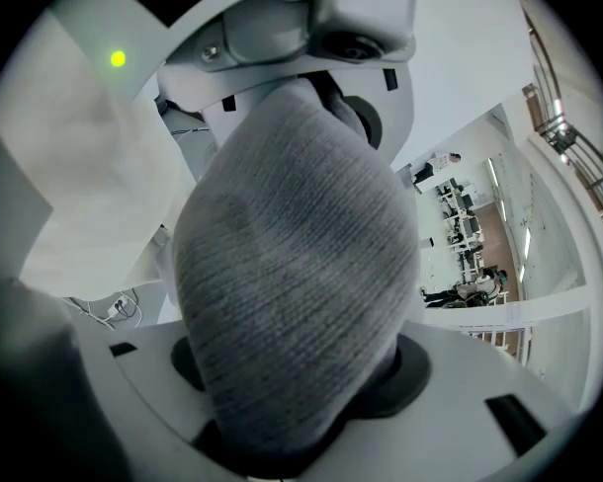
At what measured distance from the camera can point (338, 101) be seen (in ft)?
0.21

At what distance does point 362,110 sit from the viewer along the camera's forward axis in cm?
6.7

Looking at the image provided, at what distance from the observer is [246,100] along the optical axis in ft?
0.17

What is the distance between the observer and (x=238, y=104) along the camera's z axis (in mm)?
54

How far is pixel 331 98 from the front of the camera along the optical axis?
2.52 inches

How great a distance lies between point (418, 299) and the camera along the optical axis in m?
0.72
